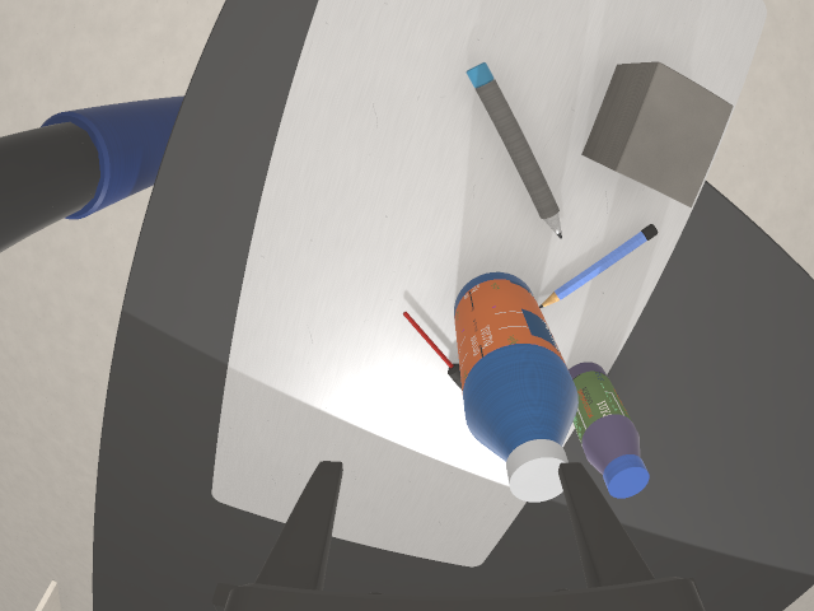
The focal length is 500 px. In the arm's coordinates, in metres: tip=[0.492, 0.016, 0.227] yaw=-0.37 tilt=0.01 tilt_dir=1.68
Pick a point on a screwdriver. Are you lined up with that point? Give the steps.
Screwdriver: at (452, 367)
Spot straight below the gripper: (436, 229)
Offset right in the image ≈ 0.016 m
Offset up in the image ≈ -0.112 m
Image right, in the arm's axes = (cos(yaw), sin(yaw)) = (cos(-0.37), sin(-0.37)) = (0.932, -0.362)
Image up, in the arm's axes = (-sin(yaw), cos(yaw)) = (0.362, 0.932)
Move = offset right × image right + offset up × image up = 0.016 × (0.932, -0.362) + (-0.112) × (0.362, 0.932) = (-0.026, -0.110) m
Goal = tip + move = (0.492, 0.016) + (-0.026, -0.110) = (0.466, -0.094) m
Distance to move = √((-0.026)² + (-0.110)²) = 0.113 m
Lined up (within 0.02 m)? 0.113 ≥ 0.02, so no
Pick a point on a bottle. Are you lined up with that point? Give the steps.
Bottle: at (514, 382)
Spot straight below the gripper: (436, 229)
Offset right in the image ≈ 0.038 m
Offset up in the image ≈ -0.040 m
Image right, in the arm's axes = (cos(yaw), sin(yaw)) = (cos(-0.37), sin(-0.37)) = (0.932, -0.362)
Image up, in the arm's axes = (-sin(yaw), cos(yaw)) = (0.362, 0.932)
Move = offset right × image right + offset up × image up = 0.038 × (0.932, -0.362) + (-0.040) × (0.362, 0.932) = (0.021, -0.051) m
Goal = tip + move = (0.492, 0.016) + (0.021, -0.051) = (0.513, -0.035) m
Distance to move = √(0.021² + (-0.051)²) = 0.055 m
Lined up (within 0.02 m)? 0.055 ≥ 0.02, so no
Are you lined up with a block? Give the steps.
Block: at (658, 129)
Spot straight below the gripper: (436, 229)
Offset right in the image ≈ 0.128 m
Offset up in the image ≈ 0.088 m
Image right, in the arm's axes = (cos(yaw), sin(yaw)) = (cos(-0.37), sin(-0.37)) = (0.932, -0.362)
Image up, in the arm's axes = (-sin(yaw), cos(yaw)) = (0.362, 0.932)
Move = offset right × image right + offset up × image up = 0.128 × (0.932, -0.362) + 0.088 × (0.362, 0.932) = (0.151, 0.036) m
Goal = tip + move = (0.492, 0.016) + (0.151, 0.036) = (0.643, 0.052) m
Distance to move = √(0.151² + 0.036²) = 0.155 m
Lined up (within 0.02 m)? 0.155 ≥ 0.02, so no
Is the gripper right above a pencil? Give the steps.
Pencil: at (602, 265)
Spot straight below the gripper: (436, 229)
Offset right in the image ≈ 0.126 m
Offset up in the image ≈ -0.022 m
Image right, in the arm's axes = (cos(yaw), sin(yaw)) = (cos(-0.37), sin(-0.37)) = (0.932, -0.362)
Image up, in the arm's axes = (-sin(yaw), cos(yaw)) = (0.362, 0.932)
Move = offset right × image right + offset up × image up = 0.126 × (0.932, -0.362) + (-0.022) × (0.362, 0.932) = (0.109, -0.066) m
Goal = tip + move = (0.492, 0.016) + (0.109, -0.066) = (0.601, -0.050) m
Distance to move = √(0.109² + (-0.066)²) = 0.127 m
Lined up (within 0.02 m)? 0.127 ≥ 0.02, so no
